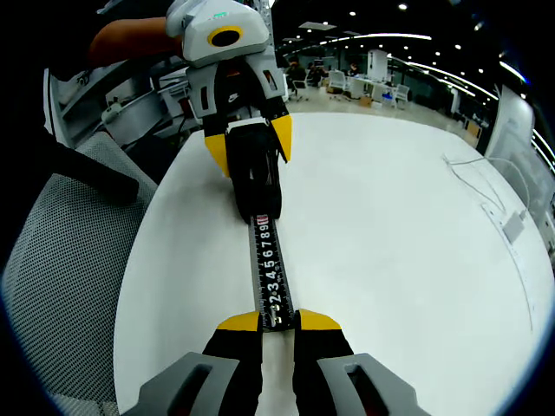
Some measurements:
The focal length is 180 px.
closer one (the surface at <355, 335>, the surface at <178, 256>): The surface at <355, 335>.
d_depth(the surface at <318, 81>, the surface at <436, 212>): 3217 millimetres.
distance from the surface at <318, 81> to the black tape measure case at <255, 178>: 4695 millimetres.
